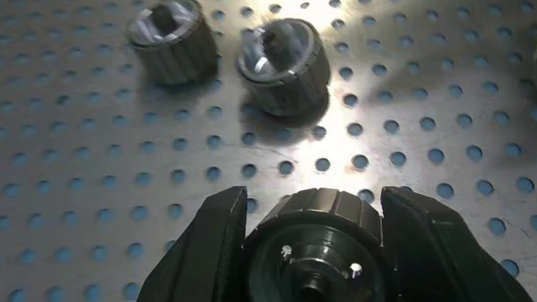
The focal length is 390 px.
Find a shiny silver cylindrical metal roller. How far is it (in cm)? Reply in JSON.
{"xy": [169, 36], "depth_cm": 16.6}
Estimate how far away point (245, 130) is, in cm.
16.7
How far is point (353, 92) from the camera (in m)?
0.168
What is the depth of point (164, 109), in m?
0.178
